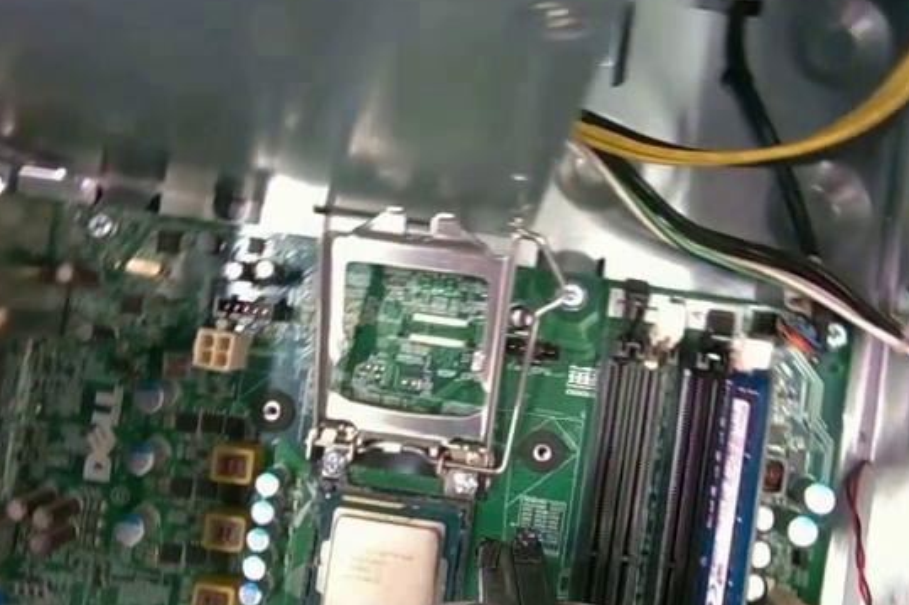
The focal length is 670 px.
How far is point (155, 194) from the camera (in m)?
0.197
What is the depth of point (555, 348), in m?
0.175
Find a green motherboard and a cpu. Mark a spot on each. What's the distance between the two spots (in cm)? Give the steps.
Green motherboard: pixel (567, 452), depth ≈ 18.4 cm
Cpu: pixel (387, 560), depth ≈ 17.7 cm
Offset in the image plane ≈ 5.6 cm
Depth offset = 18.4 − 17.7 = 0.7 cm
Straight-line distance = √(offset in the image plane² + depth offset²) = √(5.6² + 0.7²) = 5.6 cm
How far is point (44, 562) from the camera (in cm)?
18.5
